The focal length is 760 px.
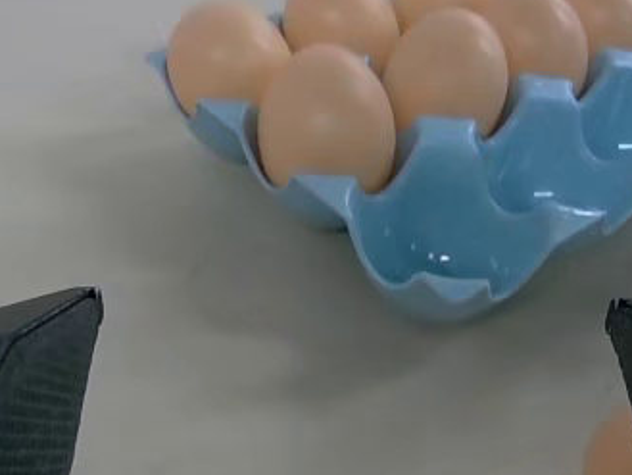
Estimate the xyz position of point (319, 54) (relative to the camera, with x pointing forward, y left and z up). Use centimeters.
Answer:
(20.5, -0.1, 4.9)

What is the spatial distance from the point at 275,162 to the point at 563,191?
8.4 centimetres

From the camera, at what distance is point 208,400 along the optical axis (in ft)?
0.57

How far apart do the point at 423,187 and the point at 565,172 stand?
0.158ft

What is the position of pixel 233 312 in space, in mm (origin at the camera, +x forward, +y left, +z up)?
(203, 22, -20)

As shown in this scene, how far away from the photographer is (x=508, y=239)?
0.20 m

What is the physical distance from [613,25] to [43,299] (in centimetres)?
23.1

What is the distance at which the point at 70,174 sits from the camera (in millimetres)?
247

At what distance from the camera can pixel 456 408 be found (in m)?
0.18

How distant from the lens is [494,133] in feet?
0.75

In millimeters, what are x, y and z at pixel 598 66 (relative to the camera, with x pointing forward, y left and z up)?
(255, -94, 57)

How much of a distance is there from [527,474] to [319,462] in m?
0.05

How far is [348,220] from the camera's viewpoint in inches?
7.13

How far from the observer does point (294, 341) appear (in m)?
0.20

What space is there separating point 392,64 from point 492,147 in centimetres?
3.8

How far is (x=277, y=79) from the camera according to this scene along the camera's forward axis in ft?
0.68

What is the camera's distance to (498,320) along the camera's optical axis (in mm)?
211
